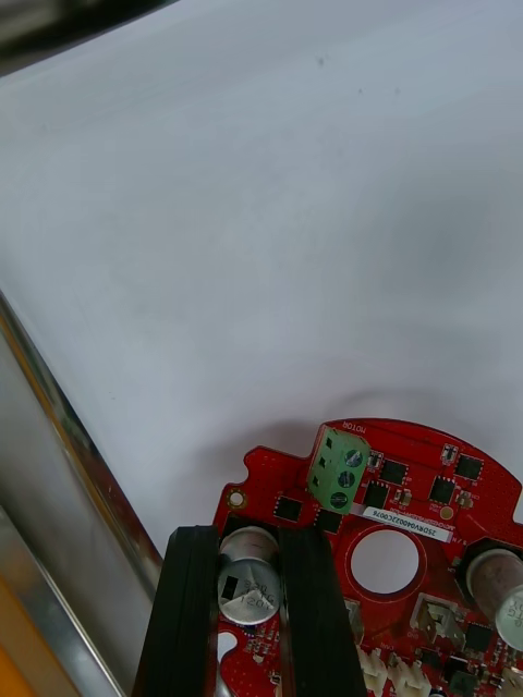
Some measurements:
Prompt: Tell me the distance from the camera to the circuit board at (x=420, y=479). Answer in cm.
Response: 10.9

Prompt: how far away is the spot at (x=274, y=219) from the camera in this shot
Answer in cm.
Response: 11.6

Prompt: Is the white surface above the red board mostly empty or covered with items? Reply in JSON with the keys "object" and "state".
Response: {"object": "white surface", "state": "mostly empty"}

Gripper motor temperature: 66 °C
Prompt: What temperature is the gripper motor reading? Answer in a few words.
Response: 66 °C

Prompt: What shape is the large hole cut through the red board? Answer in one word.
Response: Round

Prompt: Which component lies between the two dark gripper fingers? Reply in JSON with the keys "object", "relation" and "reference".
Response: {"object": "silver cylindrical capacitor", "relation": "between", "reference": "dark gripper fingers"}

